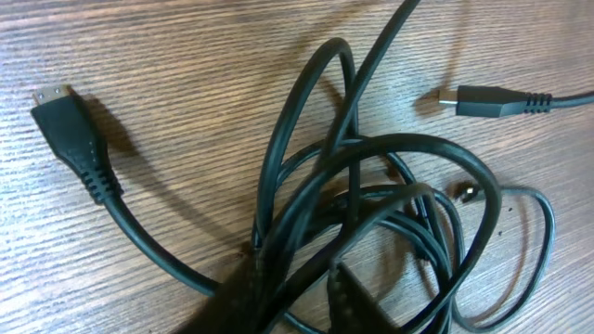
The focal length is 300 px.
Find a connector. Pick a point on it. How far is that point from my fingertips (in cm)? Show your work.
Where the fingertips would meet: at (294, 274), depth ≈ 9.5 cm
Connector: at (75, 139), depth ≈ 10.1 cm
Forward = object depth − fingertip depth = 10.1 − 9.5 = 0.6 cm
Right of the fingertips ≈ -7.4 cm
Down from the fingertips ≈ -4.3 cm
Total distance = √(forward² + right² + down²) = √(0.6² + (-7.4)² + (-4.3)²) = 8.6 cm
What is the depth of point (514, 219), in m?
0.220
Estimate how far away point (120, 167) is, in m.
0.118
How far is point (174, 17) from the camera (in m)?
0.117
